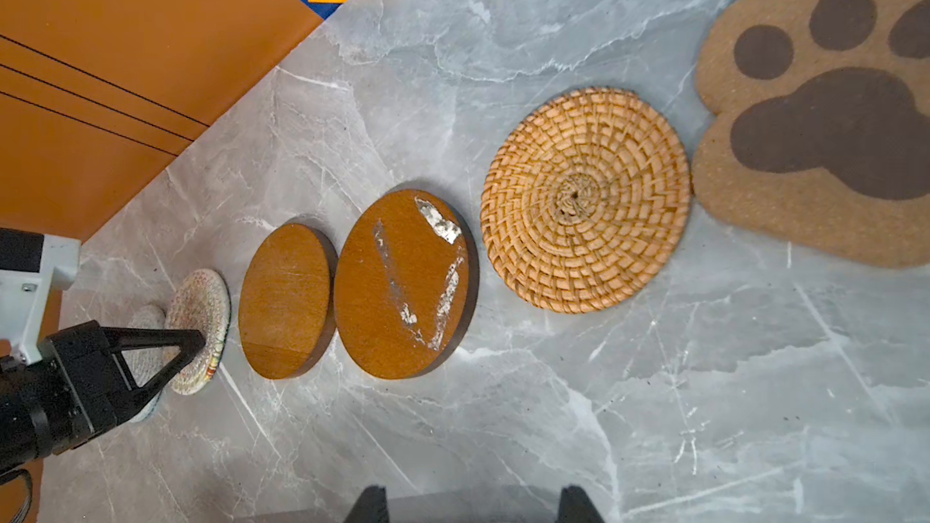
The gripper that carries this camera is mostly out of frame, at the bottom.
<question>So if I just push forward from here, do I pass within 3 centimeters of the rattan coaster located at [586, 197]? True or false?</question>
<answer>False.</answer>
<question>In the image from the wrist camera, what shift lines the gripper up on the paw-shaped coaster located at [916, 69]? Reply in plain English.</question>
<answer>Centering the claw on the paw-shaped coaster located at [916, 69] means moving it 15.7 centimeters right and 7.6 centimeters up.</answer>
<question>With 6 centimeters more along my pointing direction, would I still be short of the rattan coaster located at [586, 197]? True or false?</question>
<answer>True.</answer>
